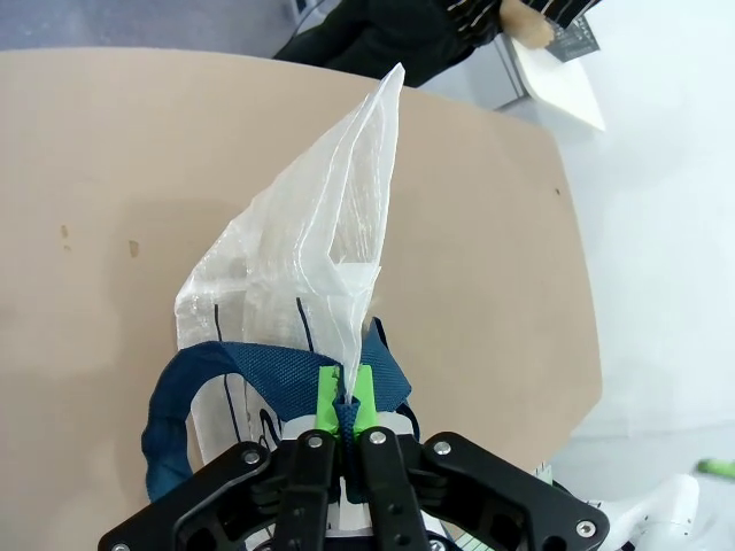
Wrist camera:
Is pixel [117, 51] in front of pixel [569, 149], as seen from the camera? True or false?
true
Q: distance between pixel [595, 436] and pixel [492, 379] in cm? Round it.
119 cm
Estimate the camera's range to pixel [492, 379]. I need it in cm. Round it.
55 cm
